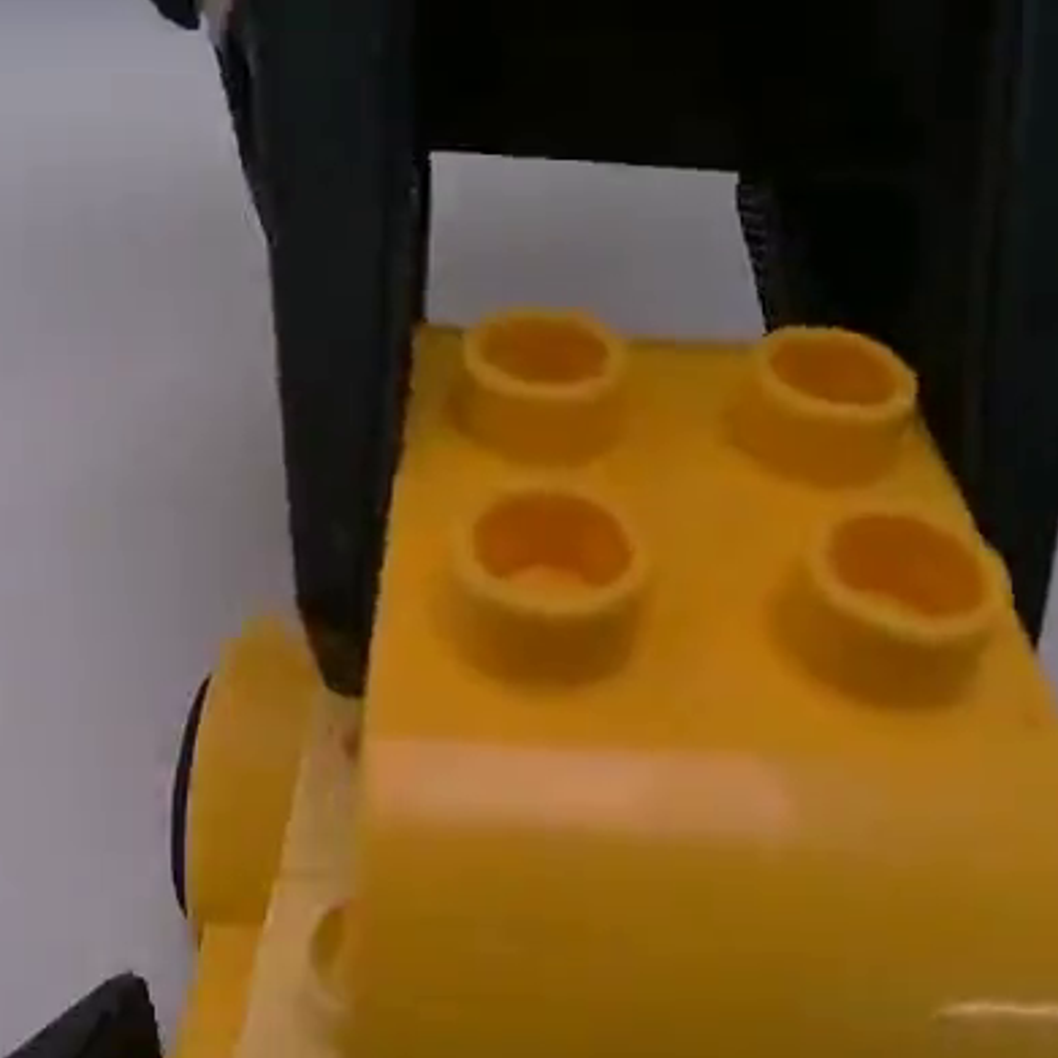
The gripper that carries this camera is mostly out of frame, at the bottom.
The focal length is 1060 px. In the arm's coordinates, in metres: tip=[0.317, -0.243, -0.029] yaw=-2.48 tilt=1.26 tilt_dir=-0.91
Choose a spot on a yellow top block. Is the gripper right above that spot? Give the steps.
Yellow top block: at (717, 994)
Where the gripper would land: (487, 1032)
Error right in the picture ≈ 0.009 m
Error up in the picture ≈ -0.024 m, after correcting for the viewing angle (in raw pixels, the point is above the landing spot)
Picture right, in the arm's axes = (cos(yaw), sin(yaw)) = (cos(-2.48), sin(-2.48)) = (-0.789, -0.614)
Picture up, in the arm's axes = (-sin(yaw), cos(yaw)) = (0.614, -0.789)
Move = error right * picture right + error up * picture up = 0.009 * (-0.789, -0.614) + (-0.024) * (0.614, -0.789) = (-0.022, 0.013) m
Target = tip + move = (0.317, -0.243) + (-0.022, 0.013) = (0.295, -0.230) m
Length of the move = sqrt((-0.022)^2 + 0.013^2) = 0.026 m
Lined up (within 0.02 m)? 0.026 >= 0.02, so no
